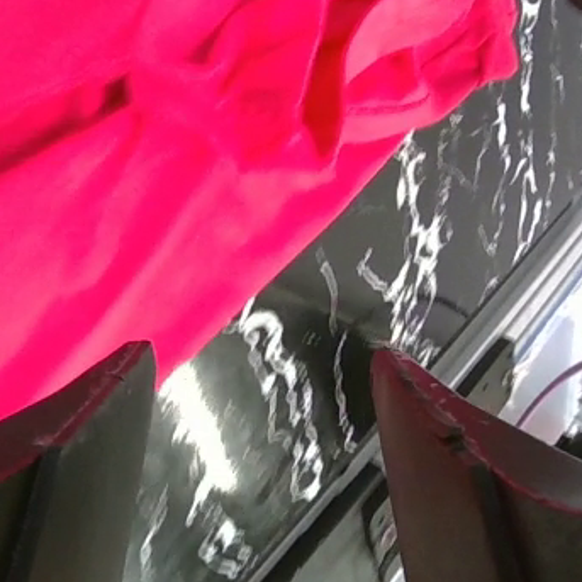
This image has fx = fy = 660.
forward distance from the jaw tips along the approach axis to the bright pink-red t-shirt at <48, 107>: 77 mm
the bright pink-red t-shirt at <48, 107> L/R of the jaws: Left
